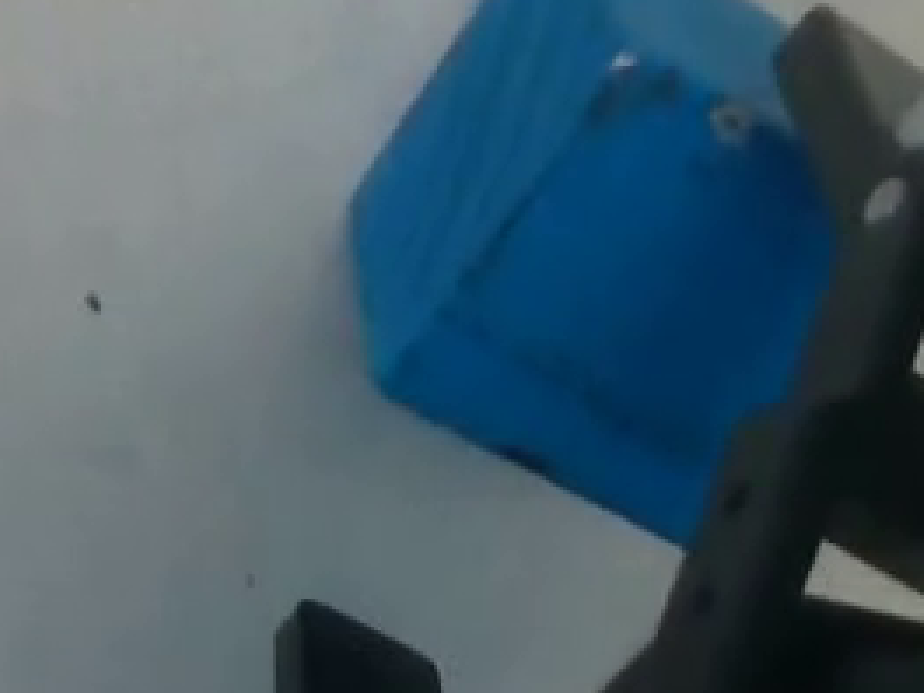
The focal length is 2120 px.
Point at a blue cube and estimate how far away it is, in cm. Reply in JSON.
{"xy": [593, 225], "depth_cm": 23.2}
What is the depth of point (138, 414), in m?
0.301
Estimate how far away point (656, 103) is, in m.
0.223
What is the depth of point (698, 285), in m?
0.236
